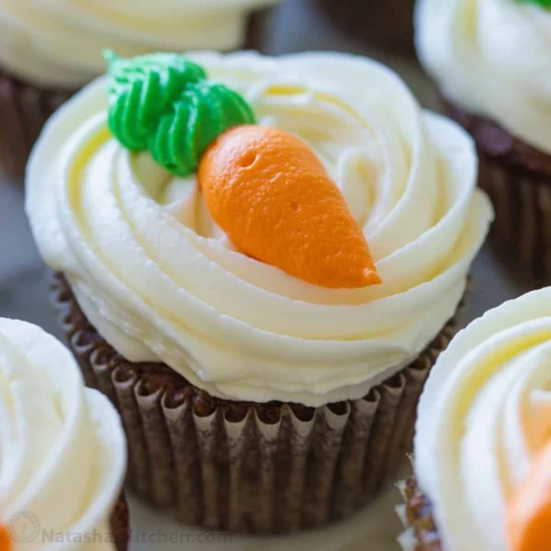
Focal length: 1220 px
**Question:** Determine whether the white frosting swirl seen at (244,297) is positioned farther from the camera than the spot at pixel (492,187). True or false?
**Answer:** False.

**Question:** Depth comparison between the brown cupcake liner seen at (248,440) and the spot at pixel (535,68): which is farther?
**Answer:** The spot at pixel (535,68).

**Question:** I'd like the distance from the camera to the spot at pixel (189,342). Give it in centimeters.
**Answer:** 17.8 cm.

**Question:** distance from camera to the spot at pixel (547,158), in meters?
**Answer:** 0.223 m.

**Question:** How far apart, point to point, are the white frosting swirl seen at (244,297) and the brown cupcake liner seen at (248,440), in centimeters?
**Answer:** 2.4 cm.

